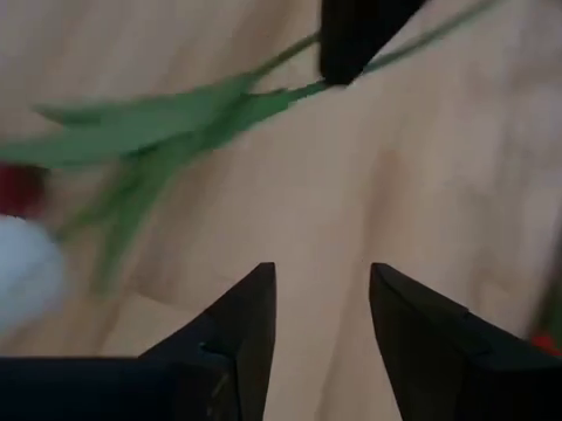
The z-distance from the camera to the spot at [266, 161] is 24.4 cm.
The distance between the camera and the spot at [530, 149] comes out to 39.9 cm.
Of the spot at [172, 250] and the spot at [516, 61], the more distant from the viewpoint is the spot at [516, 61].
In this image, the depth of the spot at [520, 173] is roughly 38.2 cm.
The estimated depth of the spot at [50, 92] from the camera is 19.2 cm.
